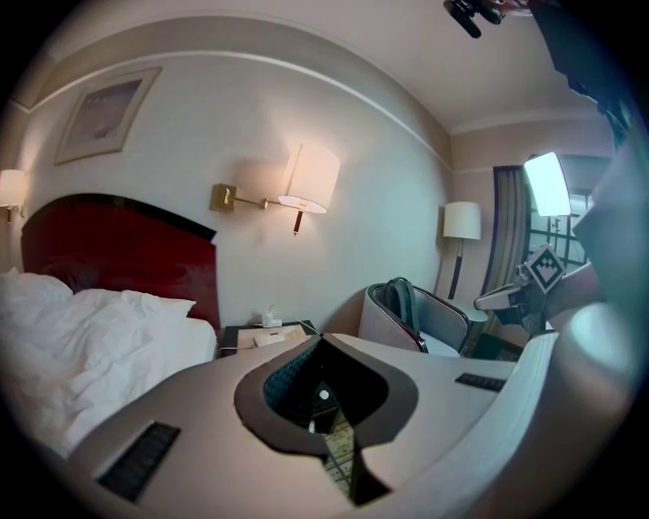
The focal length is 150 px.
**Question:** Is the camera more than 20 in away from the spot at (320, 326)? Write 1 for yes and 0 for no.
**Answer:** 1

**Question:** Is the camera more than 55 in away from the spot at (207, 235)? Write 1 for yes and 0 for no.
**Answer:** 0

**Question:** Is the camera more than 20 in away from the spot at (314, 122)? Write 1 for yes and 0 for no.
**Answer:** 1

**Question:** Is the camera more than 10 in away from the spot at (289, 199)? Write 1 for yes and 0 for no.
**Answer:** 1

**Question:** Is the camera more than 12 in away from the spot at (211, 204)? Write 1 for yes and 0 for no.
**Answer:** 1

**Question:** Is the camera more than 40 in away from the spot at (196, 179)? Write 1 for yes and 0 for no.
**Answer:** 0

**Question:** distance from camera to the spot at (325, 223)? Reply in plain English.
**Answer:** The spot at (325, 223) is at a depth of 34.6 in.

**Question:** Between the spot at (320, 326) and the spot at (325, 223), what's the distance? Reply in plain English.
**Answer:** The Euclidean distance from the spot at (320, 326) to the spot at (325, 223) measures 27.8 in.

